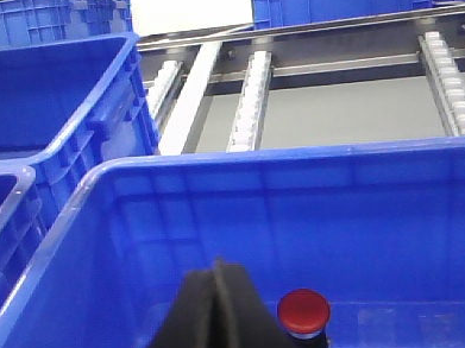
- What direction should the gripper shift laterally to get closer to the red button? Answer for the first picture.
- Right
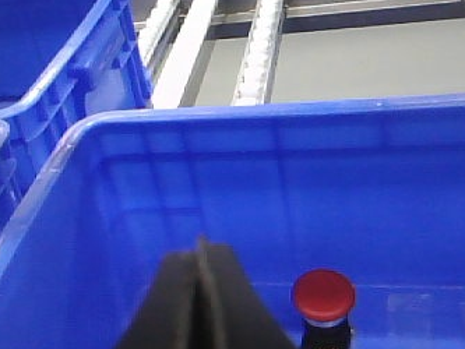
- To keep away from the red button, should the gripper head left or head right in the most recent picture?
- Left
